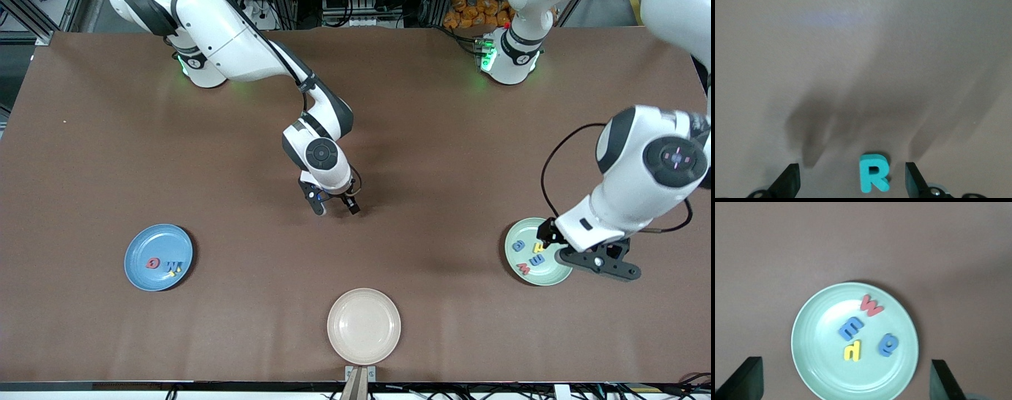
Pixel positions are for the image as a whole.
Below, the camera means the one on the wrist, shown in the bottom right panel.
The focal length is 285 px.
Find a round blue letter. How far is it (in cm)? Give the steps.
Location: (888, 343)
Endpoints: (882, 354), (894, 336)
Apparent span = √((894 − 882)² + (354 − 336)²) = 22 px
Physical span ≈ 3.5 cm
Depth = focal length × physical span / apparent span = 285 × 3.5 / 22 = 45.3 cm
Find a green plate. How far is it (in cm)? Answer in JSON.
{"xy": [827, 373], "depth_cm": 46.6}
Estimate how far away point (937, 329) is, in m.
0.441
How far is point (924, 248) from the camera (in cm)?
44.1
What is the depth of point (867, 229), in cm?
45.5
